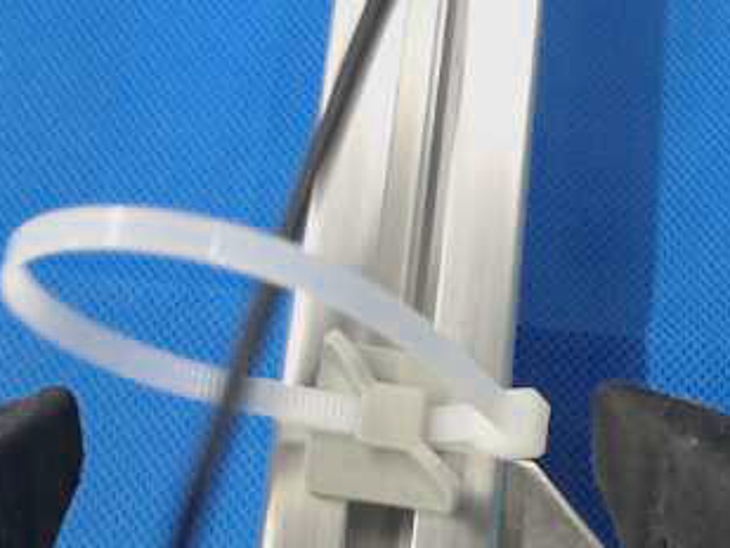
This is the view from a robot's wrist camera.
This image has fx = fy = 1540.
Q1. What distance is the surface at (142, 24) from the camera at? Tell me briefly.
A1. I'd estimate 251 mm.

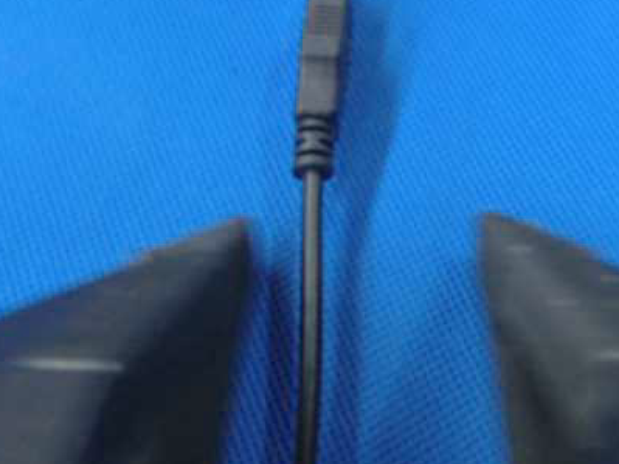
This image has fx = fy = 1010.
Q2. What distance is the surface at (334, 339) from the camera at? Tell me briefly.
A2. I'd estimate 162 mm.

